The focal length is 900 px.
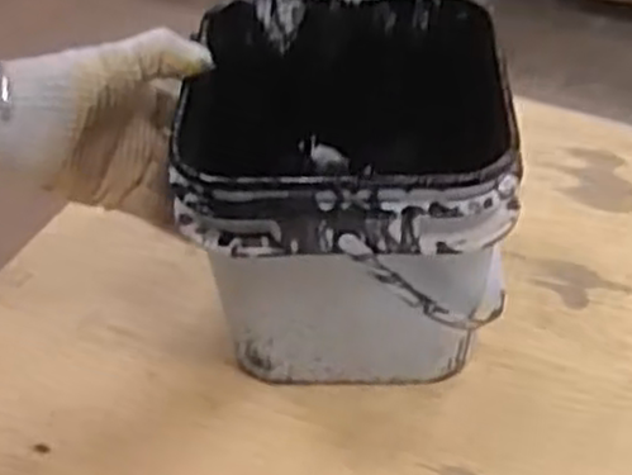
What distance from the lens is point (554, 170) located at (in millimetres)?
784

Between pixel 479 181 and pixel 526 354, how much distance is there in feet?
0.689

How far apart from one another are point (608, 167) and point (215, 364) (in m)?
0.388

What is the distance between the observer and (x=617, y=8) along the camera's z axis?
2.127 metres

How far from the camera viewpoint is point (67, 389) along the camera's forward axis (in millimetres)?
653

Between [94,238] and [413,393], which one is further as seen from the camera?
[94,238]

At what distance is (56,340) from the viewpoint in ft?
2.254

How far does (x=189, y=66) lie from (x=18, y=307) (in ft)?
0.879

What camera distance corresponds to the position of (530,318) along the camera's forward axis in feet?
2.216

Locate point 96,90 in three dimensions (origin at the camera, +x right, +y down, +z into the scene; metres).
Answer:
(-0.132, -0.089, 0.551)

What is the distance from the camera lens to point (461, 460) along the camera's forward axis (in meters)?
0.591

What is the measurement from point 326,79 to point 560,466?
0.323 m

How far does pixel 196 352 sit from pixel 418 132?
9.30 inches

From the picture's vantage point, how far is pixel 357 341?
0.602m

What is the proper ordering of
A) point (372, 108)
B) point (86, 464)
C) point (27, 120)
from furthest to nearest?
point (372, 108) > point (86, 464) > point (27, 120)

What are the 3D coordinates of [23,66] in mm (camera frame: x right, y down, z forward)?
(-169, -99, 534)

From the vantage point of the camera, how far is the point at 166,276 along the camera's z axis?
72.6 cm

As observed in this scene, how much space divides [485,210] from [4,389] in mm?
375

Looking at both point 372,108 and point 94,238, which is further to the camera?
point 94,238

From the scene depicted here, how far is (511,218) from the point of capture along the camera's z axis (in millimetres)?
529

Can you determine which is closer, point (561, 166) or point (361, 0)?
point (361, 0)

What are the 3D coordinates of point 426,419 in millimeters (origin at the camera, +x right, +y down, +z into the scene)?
(77, 127, 618)

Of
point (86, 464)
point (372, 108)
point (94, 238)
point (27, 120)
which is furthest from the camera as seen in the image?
point (94, 238)
